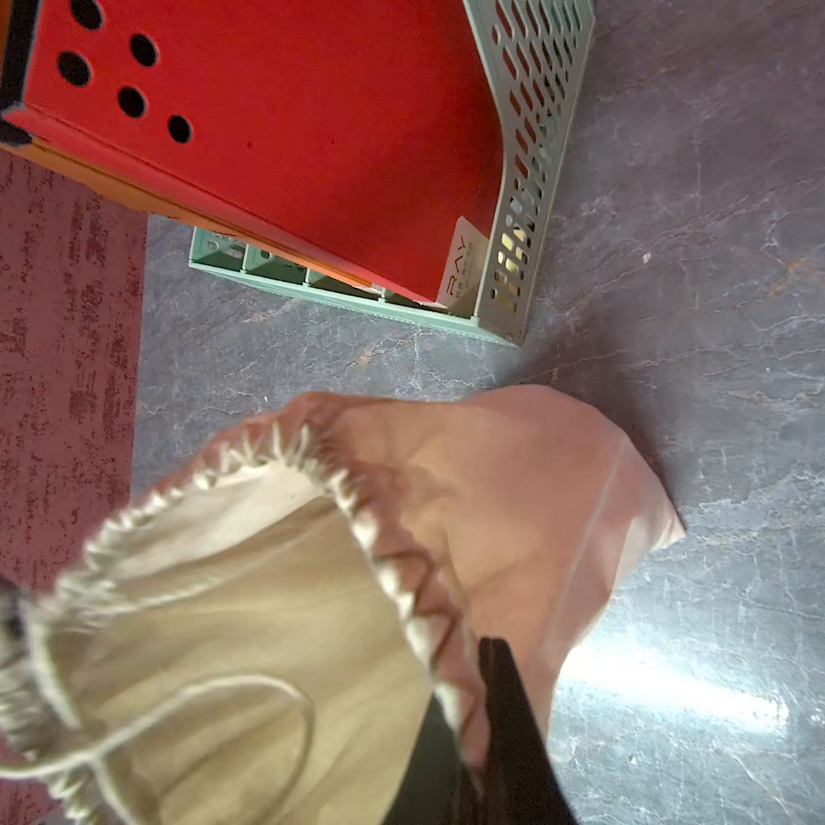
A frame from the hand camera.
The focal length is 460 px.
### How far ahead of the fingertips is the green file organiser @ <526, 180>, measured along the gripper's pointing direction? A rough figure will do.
304 mm

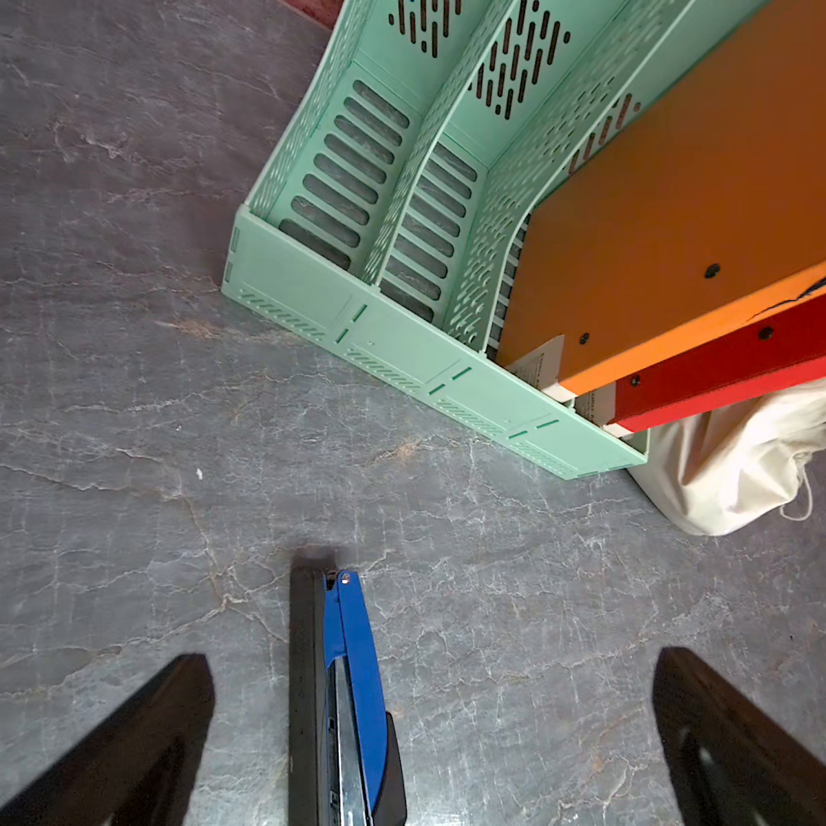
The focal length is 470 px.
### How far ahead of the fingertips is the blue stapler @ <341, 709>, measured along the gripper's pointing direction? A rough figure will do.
104 mm

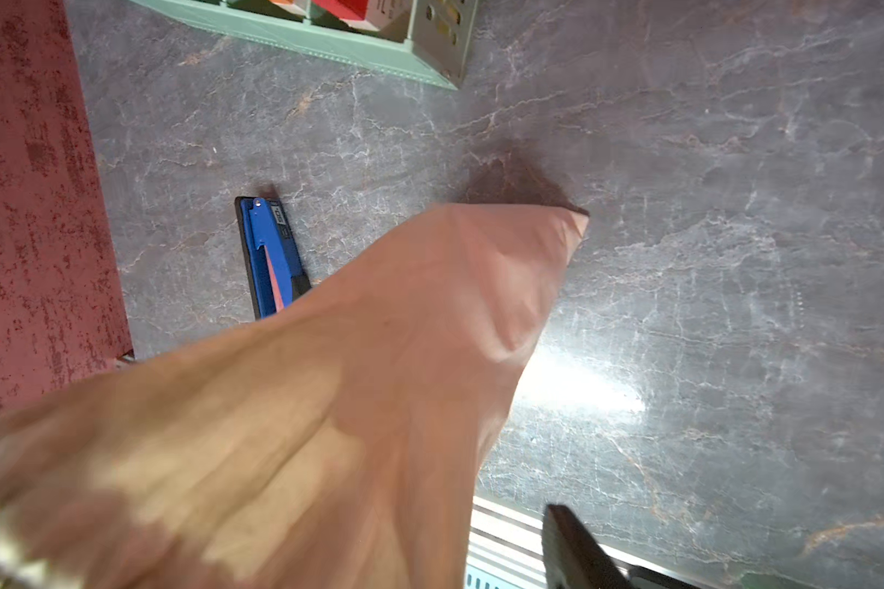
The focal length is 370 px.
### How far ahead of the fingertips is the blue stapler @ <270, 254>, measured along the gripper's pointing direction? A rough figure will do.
323 mm

